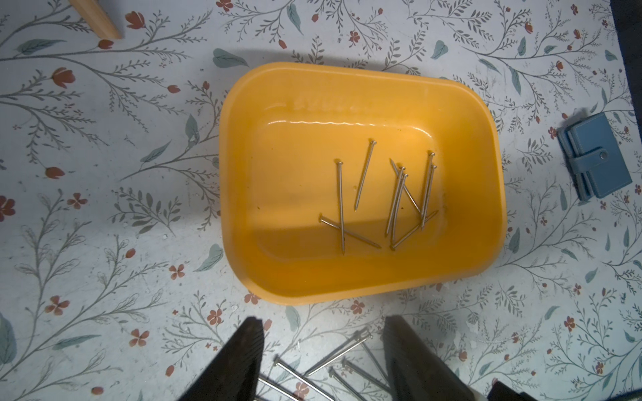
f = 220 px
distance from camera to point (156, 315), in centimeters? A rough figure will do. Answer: roughly 19 cm
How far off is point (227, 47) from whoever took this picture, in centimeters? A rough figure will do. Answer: roughly 22 cm
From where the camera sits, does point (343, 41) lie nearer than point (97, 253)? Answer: no
